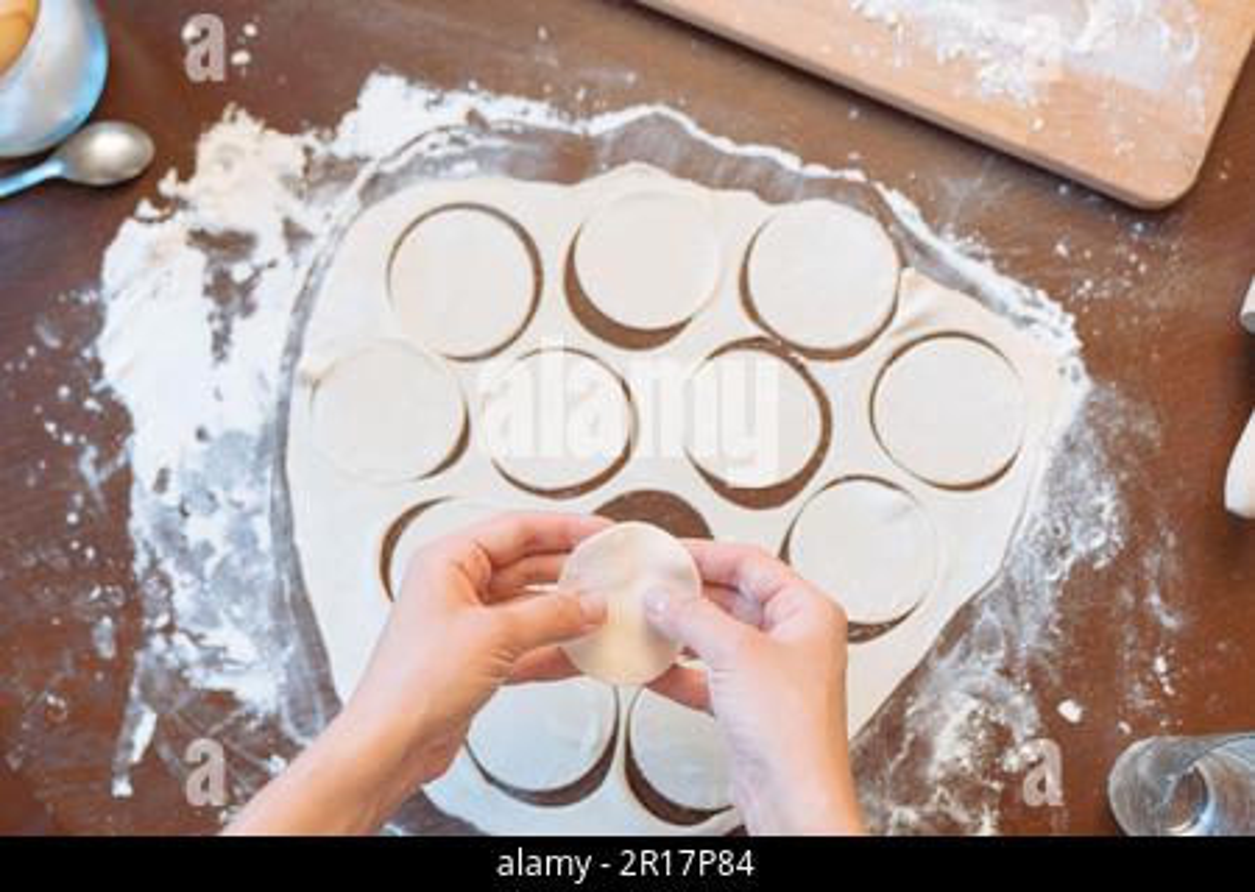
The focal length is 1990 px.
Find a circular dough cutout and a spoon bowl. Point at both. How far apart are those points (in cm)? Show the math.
Circular dough cutout: at (952, 411), depth: about 97.5 cm
Spoon bowl: at (104, 154), depth: about 96.0 cm
Gap in the image plane: about 43.0 cm
Depth gap = 97.5 - 96.0 = 1.5 cm
Distance = sqrt(gap in the image plane^2 + depth gap^2) = sqrt(43.0^2 + 1.5^2) = 43.0 cm
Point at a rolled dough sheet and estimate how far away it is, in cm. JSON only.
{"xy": [704, 333], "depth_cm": 97.9}
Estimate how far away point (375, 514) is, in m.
0.959
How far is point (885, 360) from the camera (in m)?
0.978
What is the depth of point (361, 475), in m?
0.960
